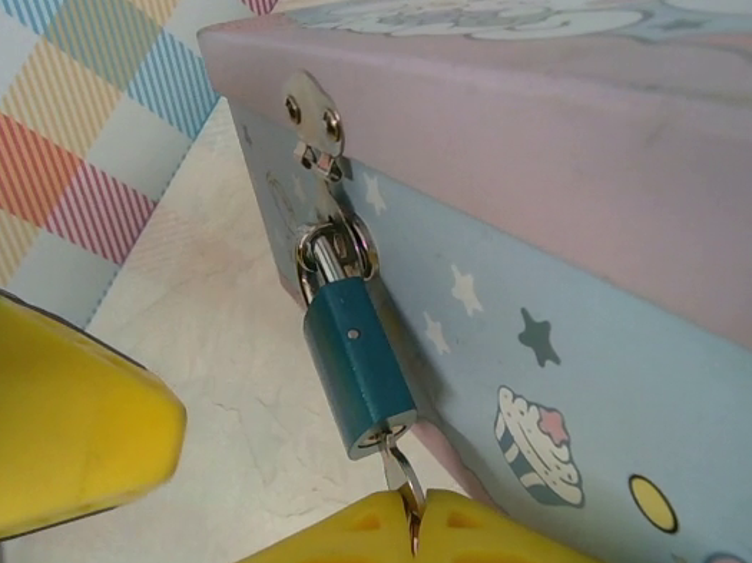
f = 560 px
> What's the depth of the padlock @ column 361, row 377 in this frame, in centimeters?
8.8 cm.
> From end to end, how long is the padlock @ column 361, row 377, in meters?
0.040 m.
